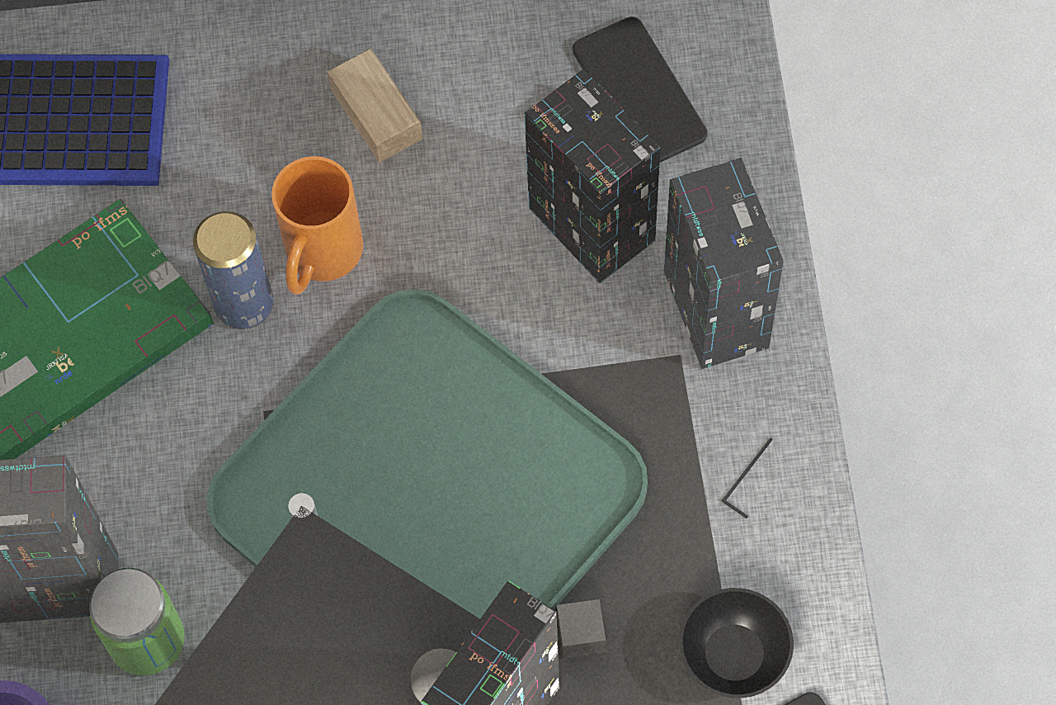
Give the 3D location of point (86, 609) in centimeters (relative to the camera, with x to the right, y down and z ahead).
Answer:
(-36.8, 21.4, 208.3)

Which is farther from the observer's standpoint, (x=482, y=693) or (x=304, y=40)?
(x=304, y=40)

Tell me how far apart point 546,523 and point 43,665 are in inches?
17.22

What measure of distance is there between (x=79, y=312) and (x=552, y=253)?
419 millimetres

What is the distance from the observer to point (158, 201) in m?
2.254

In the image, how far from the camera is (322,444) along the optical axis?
215.4 cm

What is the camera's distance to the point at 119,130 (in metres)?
2.264

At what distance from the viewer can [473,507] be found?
212.8 cm

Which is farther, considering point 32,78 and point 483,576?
point 32,78

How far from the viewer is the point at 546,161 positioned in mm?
2113

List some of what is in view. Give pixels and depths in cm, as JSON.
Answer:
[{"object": "tray", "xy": [437, 460], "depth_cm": 214.6}, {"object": "phone", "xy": [642, 84], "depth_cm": 228.1}]

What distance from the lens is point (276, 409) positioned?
2.157 meters

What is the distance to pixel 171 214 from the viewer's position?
7.378 feet

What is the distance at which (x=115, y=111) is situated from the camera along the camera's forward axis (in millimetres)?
2272

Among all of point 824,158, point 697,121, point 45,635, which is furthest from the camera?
point 824,158

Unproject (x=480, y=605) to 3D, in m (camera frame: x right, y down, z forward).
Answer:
(-0.040, 0.212, 2.093)

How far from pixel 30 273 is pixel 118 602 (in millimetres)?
357

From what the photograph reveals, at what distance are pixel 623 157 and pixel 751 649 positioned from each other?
1.381 feet
